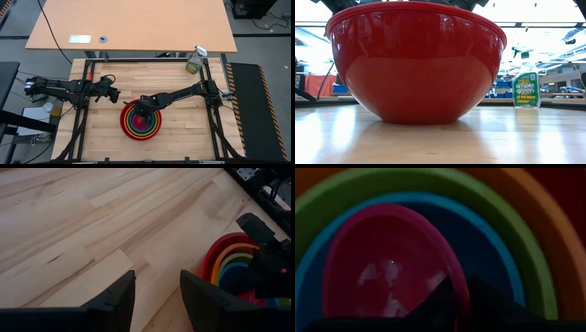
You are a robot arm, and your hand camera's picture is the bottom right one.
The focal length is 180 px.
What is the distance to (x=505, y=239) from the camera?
11.8 cm

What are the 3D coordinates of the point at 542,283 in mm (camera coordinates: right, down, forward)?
(57, 19, 96)

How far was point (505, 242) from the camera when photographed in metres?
0.119

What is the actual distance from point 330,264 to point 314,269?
0.057 feet

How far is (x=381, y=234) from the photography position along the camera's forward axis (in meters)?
0.123

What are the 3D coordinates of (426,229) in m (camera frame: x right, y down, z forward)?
(-0.008, -0.011, 0.093)

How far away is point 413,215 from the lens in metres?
0.098

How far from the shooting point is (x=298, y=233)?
13.9cm

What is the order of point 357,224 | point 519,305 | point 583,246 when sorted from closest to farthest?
point 519,305 → point 583,246 → point 357,224

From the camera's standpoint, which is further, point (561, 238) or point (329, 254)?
point (329, 254)

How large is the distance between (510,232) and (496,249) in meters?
0.014

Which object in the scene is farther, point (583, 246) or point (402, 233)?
point (402, 233)

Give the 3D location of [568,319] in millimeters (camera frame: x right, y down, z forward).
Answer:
(67, 37, 90)

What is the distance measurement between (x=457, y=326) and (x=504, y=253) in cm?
5.8

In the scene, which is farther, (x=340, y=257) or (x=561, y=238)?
(x=340, y=257)

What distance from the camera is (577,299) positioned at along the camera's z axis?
8.7cm

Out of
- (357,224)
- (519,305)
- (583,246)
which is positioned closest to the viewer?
(519,305)

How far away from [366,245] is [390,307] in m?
0.050

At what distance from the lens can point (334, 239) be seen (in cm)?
12.2

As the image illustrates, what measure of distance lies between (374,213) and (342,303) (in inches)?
2.74

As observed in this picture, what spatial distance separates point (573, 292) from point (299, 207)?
0.187 meters

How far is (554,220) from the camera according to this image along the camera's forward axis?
0.095 meters

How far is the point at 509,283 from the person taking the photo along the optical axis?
4.37 inches
